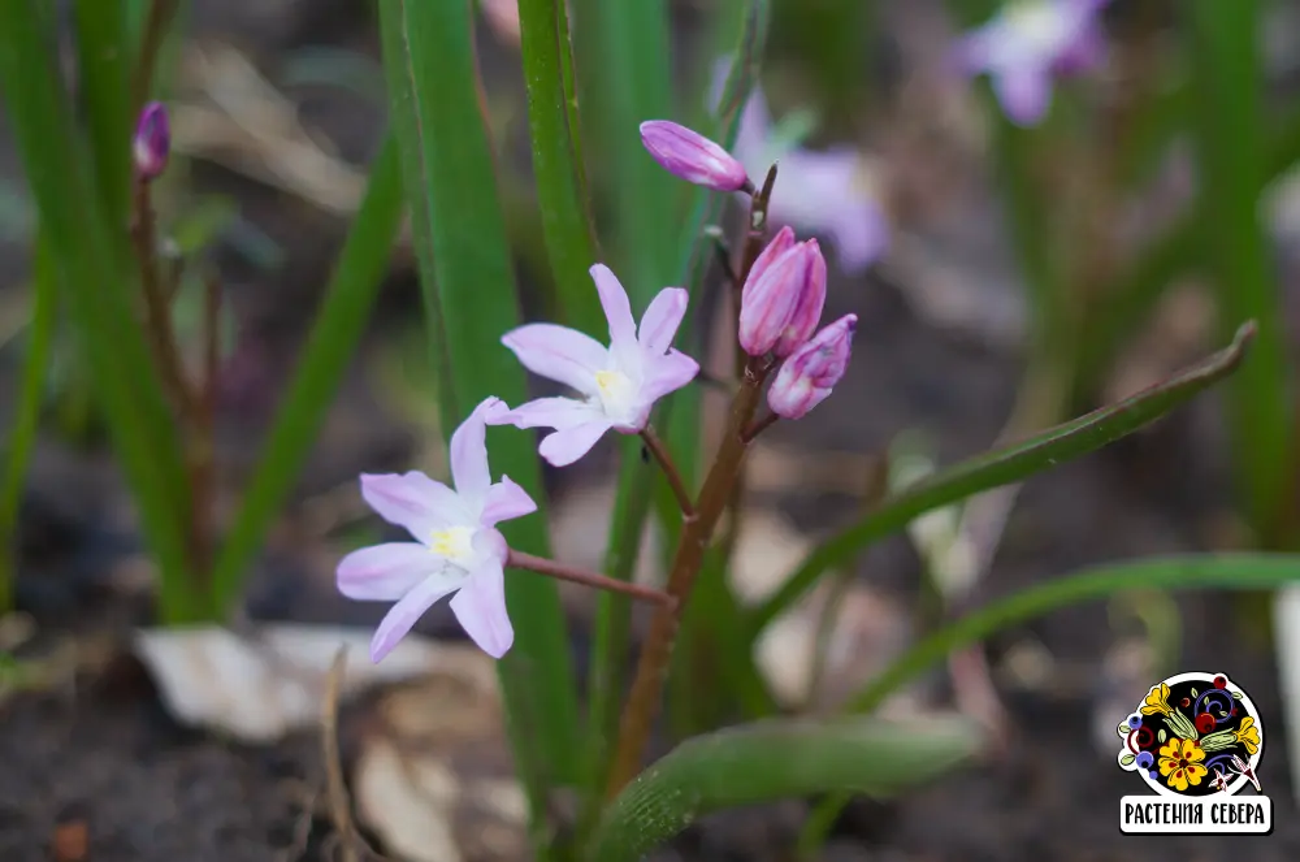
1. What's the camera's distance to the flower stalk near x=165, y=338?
23 centimeters.
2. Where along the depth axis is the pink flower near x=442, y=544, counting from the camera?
18 centimeters.
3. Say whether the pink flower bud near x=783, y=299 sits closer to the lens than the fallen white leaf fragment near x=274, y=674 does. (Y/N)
Y.
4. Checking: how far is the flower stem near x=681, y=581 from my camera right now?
19 centimeters.
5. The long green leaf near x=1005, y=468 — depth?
18 centimeters.
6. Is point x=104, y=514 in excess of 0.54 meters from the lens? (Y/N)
N.
